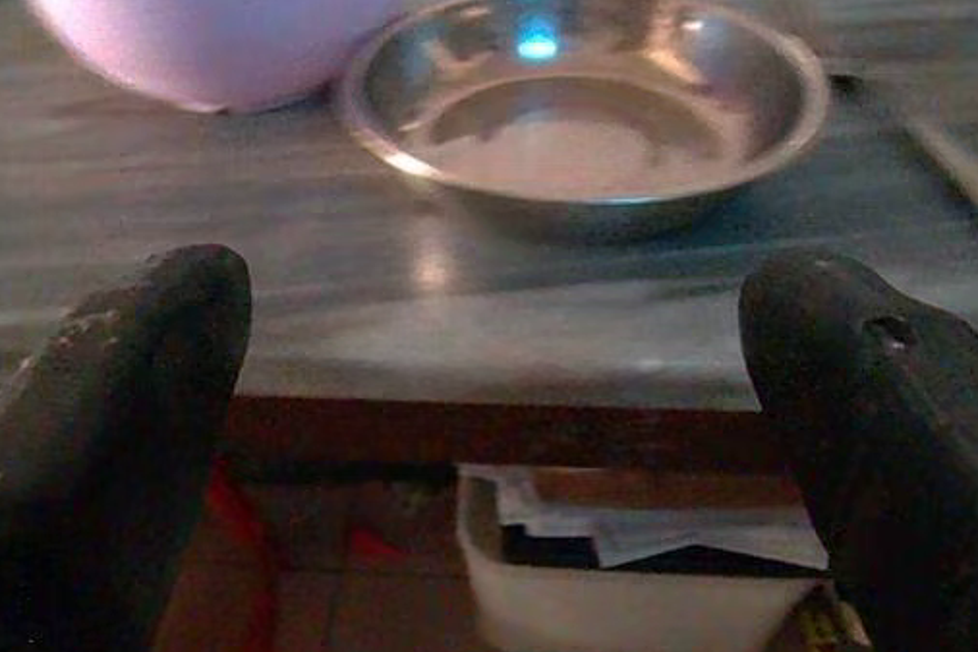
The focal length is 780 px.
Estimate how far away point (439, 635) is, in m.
0.82
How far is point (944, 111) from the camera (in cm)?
27.2
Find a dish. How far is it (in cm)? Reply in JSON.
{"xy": [586, 109], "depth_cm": 27.2}
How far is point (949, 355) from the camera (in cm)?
7.2
